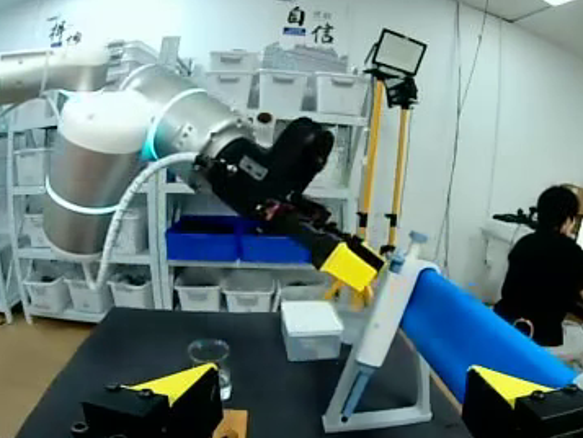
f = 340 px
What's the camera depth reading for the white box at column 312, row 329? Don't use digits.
sixty centimetres

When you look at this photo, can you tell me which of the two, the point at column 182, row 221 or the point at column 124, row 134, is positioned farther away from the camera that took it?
the point at column 182, row 221

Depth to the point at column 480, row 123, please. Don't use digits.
two hundred forty-three centimetres

